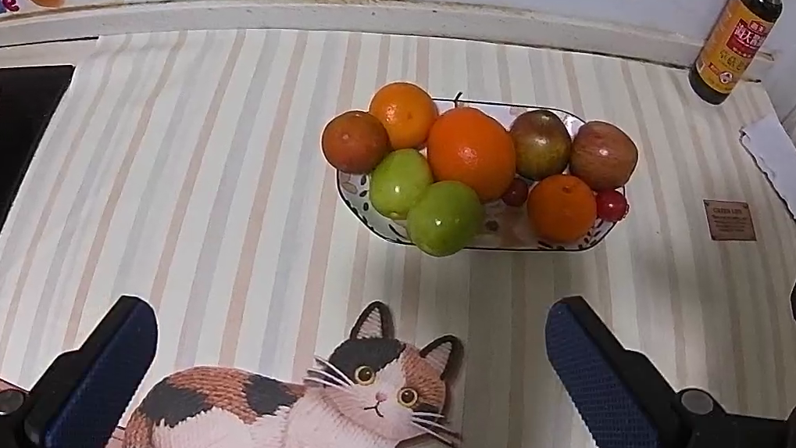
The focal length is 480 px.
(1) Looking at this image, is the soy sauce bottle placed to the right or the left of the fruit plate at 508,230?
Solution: right
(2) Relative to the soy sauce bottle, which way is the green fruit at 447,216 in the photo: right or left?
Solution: left
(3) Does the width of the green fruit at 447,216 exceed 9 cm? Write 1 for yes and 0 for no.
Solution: 0
